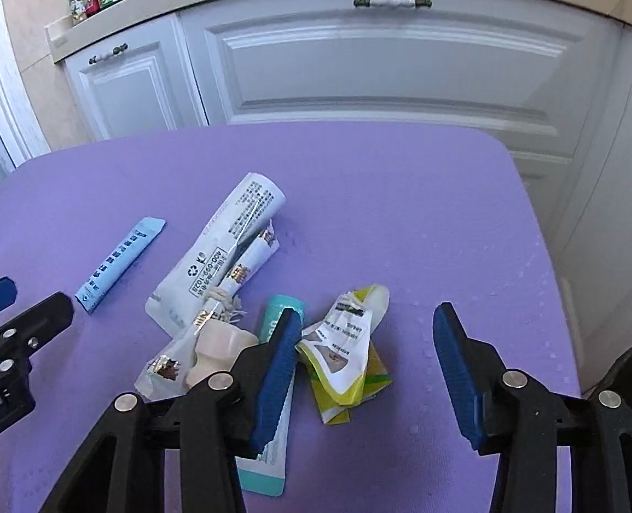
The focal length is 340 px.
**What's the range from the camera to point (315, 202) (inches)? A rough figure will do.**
8 inches

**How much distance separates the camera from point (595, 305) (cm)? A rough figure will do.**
48 centimeters

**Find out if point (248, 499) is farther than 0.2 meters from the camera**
Nope

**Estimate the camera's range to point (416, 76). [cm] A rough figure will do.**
49 centimeters

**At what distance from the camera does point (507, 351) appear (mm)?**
129 millimeters

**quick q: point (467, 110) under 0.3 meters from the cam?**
Nope

